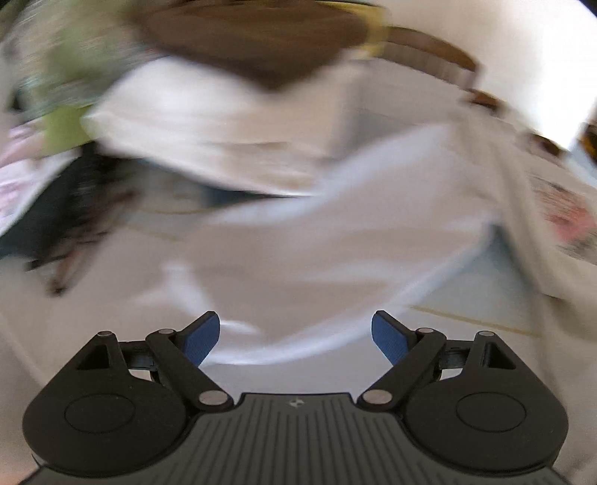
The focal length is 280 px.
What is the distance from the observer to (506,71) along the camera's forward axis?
80.0 centimetres

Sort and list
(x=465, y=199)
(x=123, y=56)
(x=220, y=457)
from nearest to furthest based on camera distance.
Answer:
(x=220, y=457) → (x=123, y=56) → (x=465, y=199)

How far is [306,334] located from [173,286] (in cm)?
11.3

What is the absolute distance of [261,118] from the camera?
196mm

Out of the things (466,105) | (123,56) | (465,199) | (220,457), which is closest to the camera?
(220,457)

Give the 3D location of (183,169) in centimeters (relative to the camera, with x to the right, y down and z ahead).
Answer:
(-10.1, -6.7, 22.6)

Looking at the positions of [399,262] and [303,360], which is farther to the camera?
[399,262]

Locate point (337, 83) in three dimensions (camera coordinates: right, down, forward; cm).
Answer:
(3.6, -14.4, 21.5)

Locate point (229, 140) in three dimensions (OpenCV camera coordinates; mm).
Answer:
(-51, -80, 197)

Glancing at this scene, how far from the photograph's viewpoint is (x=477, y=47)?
78.8 centimetres

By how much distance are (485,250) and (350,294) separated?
180 millimetres

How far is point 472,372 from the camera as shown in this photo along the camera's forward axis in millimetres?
63

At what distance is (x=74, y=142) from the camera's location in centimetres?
18.2

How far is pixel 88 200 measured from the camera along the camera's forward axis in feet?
0.677

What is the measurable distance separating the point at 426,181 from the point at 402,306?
6.70 inches

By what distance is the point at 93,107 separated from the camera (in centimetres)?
17.8

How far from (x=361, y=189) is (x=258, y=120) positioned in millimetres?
142

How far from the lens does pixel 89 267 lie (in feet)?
0.681

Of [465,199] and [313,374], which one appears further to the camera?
[465,199]

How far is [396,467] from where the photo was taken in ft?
0.124

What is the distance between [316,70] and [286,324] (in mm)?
212

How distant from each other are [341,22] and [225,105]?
0.240m

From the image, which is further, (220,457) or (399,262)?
(399,262)
